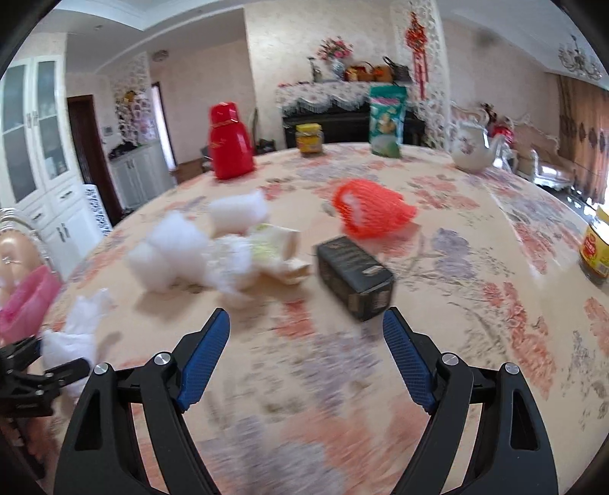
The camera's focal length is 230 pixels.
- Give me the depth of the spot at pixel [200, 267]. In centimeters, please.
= 26.0
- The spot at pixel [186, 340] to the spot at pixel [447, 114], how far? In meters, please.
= 2.526
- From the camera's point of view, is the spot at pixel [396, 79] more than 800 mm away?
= yes
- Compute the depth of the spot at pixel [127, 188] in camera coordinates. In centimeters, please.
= 257.4
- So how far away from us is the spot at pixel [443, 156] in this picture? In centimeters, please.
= 68.0
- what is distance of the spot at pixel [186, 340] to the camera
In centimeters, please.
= 8.3
